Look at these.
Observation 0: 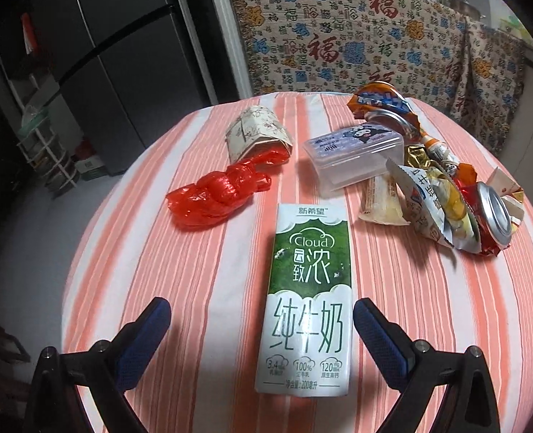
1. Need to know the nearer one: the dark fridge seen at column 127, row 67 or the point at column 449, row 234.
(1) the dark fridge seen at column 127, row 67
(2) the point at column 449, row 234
2
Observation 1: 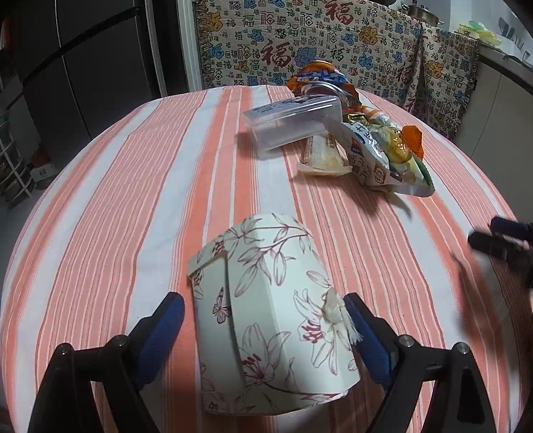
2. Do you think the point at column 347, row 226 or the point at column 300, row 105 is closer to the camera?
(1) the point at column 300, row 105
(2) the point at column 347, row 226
2
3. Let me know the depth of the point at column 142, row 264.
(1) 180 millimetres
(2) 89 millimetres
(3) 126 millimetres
3
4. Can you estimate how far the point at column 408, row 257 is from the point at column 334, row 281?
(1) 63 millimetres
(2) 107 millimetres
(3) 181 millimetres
1
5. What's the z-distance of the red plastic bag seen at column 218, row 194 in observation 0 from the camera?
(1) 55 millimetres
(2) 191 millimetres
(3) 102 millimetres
2
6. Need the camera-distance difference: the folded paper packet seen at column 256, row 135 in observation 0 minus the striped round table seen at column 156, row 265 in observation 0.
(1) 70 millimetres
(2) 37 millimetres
2
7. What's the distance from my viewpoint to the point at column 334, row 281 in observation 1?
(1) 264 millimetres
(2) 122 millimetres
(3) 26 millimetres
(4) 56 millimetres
2
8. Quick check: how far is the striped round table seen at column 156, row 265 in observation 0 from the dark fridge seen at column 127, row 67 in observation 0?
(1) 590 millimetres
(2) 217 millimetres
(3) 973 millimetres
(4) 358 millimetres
3
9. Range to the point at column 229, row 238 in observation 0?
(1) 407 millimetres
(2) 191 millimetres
2
